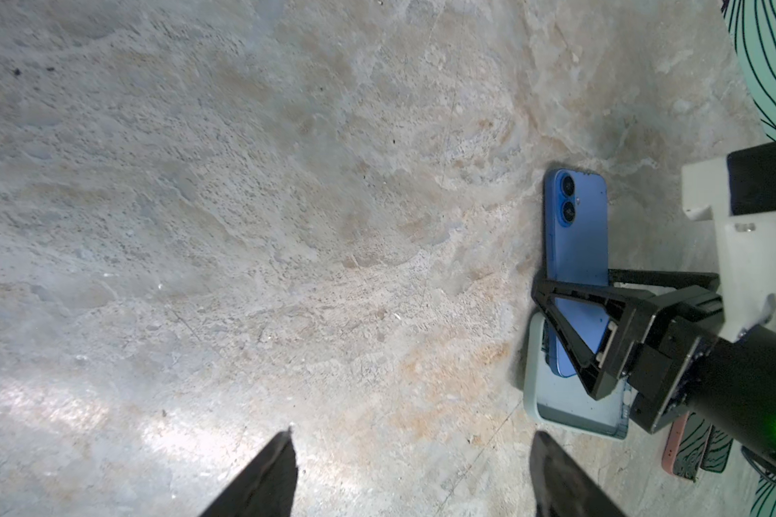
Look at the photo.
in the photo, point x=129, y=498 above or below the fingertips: Below.
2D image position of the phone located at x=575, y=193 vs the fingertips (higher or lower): Higher.
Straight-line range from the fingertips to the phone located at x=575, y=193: 8.8 inches.
